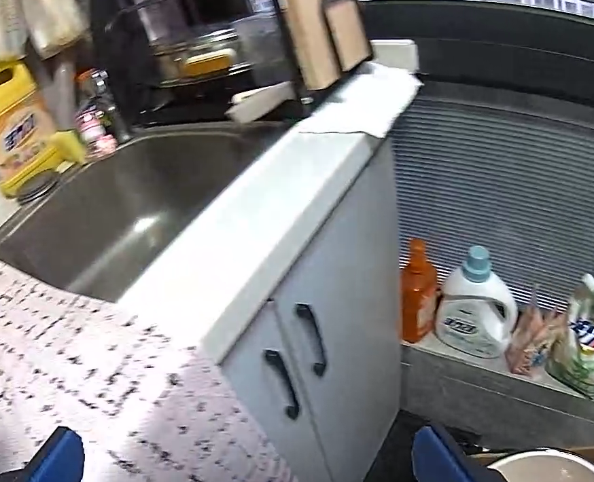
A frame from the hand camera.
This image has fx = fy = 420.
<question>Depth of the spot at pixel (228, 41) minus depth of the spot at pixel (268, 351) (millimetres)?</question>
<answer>144 millimetres.</answer>
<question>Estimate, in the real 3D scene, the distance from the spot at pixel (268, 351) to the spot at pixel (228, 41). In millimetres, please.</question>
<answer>410 millimetres.</answer>
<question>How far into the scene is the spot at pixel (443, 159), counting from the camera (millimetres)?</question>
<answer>723 millimetres.</answer>
